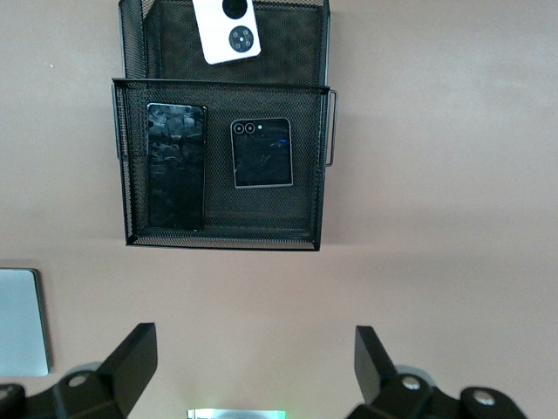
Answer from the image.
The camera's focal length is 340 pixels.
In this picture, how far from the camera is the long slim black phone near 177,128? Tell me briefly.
Around 16.0 inches.
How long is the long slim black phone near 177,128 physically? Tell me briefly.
6.1 inches.
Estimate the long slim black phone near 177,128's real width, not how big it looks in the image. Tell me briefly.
Somewhere near 2.8 inches.
